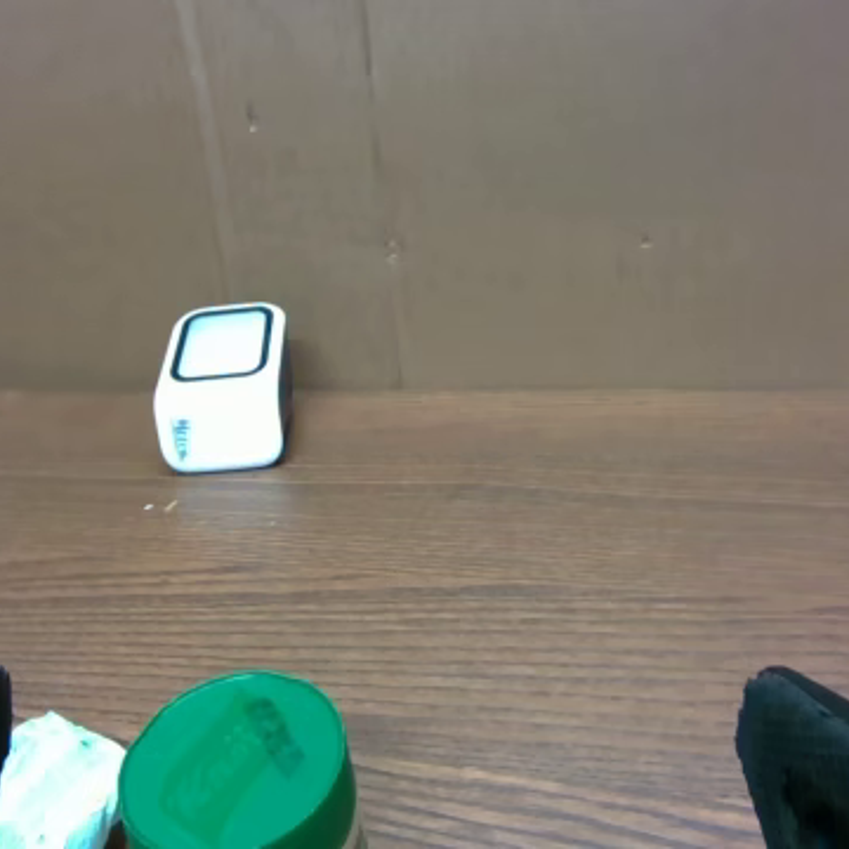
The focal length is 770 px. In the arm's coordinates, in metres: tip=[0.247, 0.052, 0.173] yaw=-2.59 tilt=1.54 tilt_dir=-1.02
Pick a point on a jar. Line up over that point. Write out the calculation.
Jar: pixel (237, 760)
Going straight down, the gripper lands: below the picture
Gap right in the picture ≈ -0.052 m
Gap up in the picture ≈ 0.084 m
Picture right, in the arm's axes = (cos(yaw), sin(yaw)) = (cos(-2.59), sin(-2.59)) = (-0.852, -0.524)
Picture up, in the arm's axes = (-sin(yaw), cos(yaw)) = (0.524, -0.852)
Move = gap right × picture right + gap up × picture up = -0.052 × (-0.852, -0.524) + 0.084 × (0.524, -0.852) = (0.088, -0.044) m
New position = tip + move = (0.247, 0.052) + (0.088, -0.044) = (0.335, 0.008) m
Length of the move = √(0.088² + (-0.044)²) = 0.098 m
Already lined up (within 0.02 m)? 0.098 ≥ 0.02, so no
